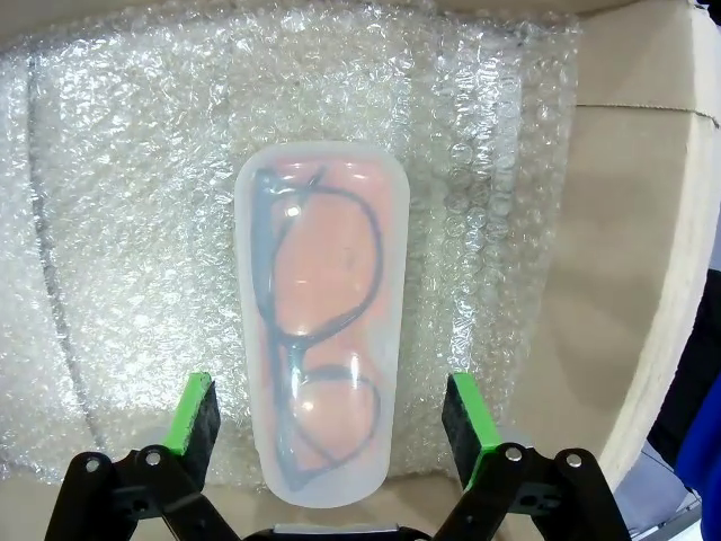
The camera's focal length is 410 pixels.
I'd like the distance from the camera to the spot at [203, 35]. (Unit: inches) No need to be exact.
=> approx. 5 in
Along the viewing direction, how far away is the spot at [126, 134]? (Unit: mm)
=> approx. 135 mm
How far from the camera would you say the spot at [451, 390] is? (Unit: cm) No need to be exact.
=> approx. 14 cm
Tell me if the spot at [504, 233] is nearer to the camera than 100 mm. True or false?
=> false
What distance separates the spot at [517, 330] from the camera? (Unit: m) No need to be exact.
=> approx. 0.16 m
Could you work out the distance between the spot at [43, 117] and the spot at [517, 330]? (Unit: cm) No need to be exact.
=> approx. 22 cm
